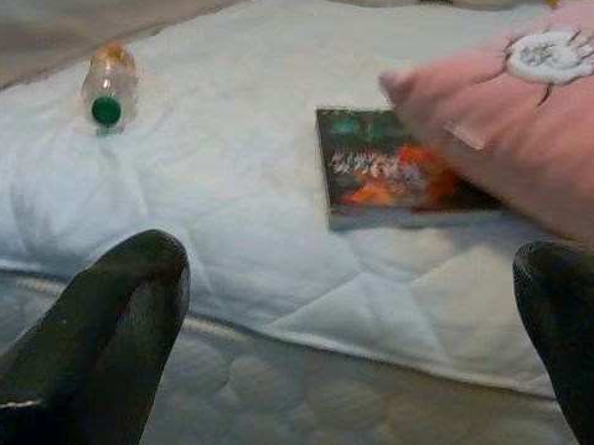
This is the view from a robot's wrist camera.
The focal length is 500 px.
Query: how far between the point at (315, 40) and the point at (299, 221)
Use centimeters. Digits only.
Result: 59.4
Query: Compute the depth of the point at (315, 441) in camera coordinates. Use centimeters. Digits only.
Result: 47.2
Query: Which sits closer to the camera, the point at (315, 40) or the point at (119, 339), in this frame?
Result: point at (119, 339)
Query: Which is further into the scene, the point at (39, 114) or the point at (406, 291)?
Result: point at (39, 114)
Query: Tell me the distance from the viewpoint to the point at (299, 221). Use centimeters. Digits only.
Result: 43.2
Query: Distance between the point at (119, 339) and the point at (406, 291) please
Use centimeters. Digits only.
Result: 34.6
